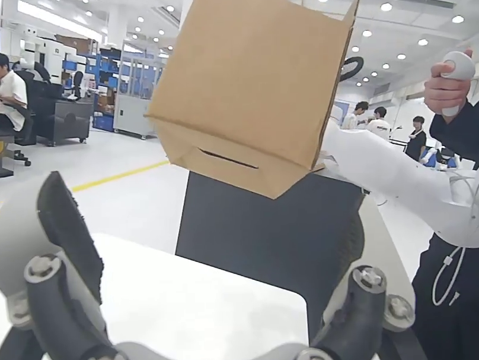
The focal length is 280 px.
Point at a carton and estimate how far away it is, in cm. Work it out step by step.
Location: (253, 91)
Edge pixels: (168, 58), (331, 103)
Span in pixels = √((331 - 168)² + (103 - 58)²) = 169 px
True span ≈ 7.2 cm
Distance from the camera = focal length × true span / span in pixels = 280 × 7.2 / 169 = 11.9 cm
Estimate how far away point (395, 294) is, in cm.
8.0
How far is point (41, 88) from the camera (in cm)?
395.9
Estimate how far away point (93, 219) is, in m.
2.29
